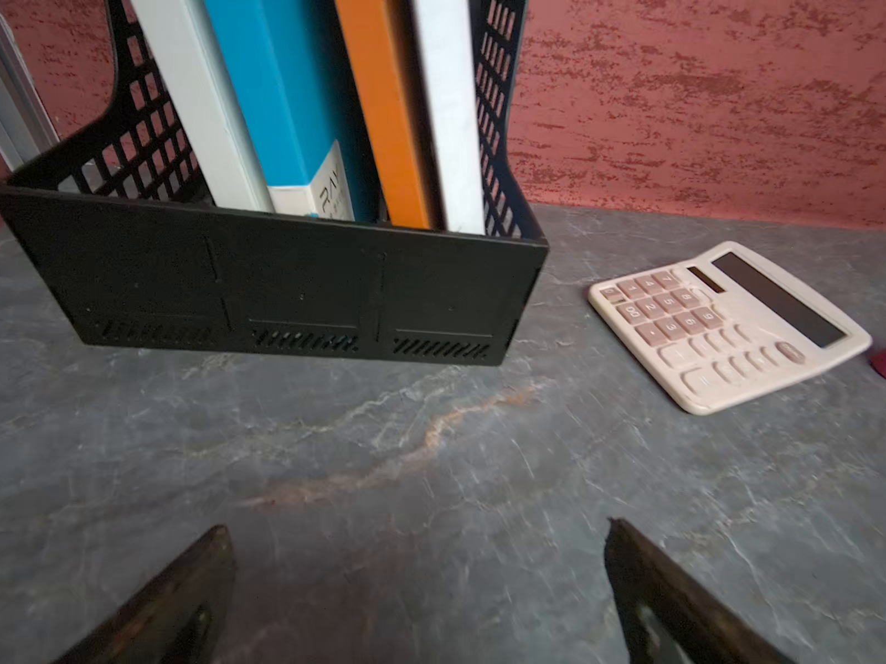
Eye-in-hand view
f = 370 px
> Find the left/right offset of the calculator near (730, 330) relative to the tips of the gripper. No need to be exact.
23 cm right
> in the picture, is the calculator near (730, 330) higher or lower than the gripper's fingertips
higher
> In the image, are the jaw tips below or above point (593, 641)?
above
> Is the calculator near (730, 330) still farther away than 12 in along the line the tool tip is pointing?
no
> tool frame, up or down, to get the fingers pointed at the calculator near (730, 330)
down
